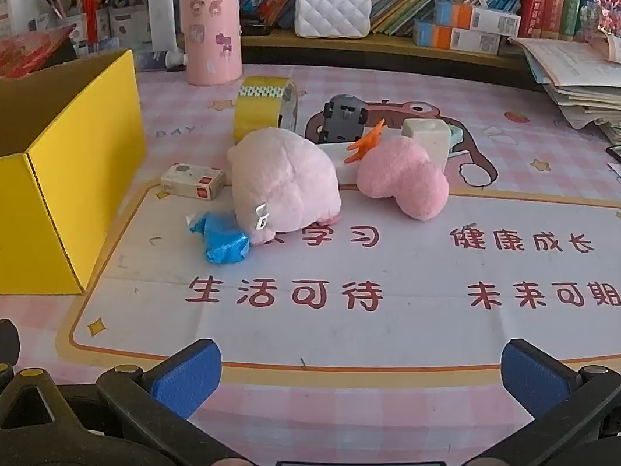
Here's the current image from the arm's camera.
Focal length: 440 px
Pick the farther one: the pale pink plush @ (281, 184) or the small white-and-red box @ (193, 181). small white-and-red box
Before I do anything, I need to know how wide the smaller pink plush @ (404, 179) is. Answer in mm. 50
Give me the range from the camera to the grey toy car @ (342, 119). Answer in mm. 414
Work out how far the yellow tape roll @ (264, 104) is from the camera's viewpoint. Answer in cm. 37
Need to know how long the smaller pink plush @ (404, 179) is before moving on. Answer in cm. 8
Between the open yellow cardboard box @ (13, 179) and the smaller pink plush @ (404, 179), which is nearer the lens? open yellow cardboard box
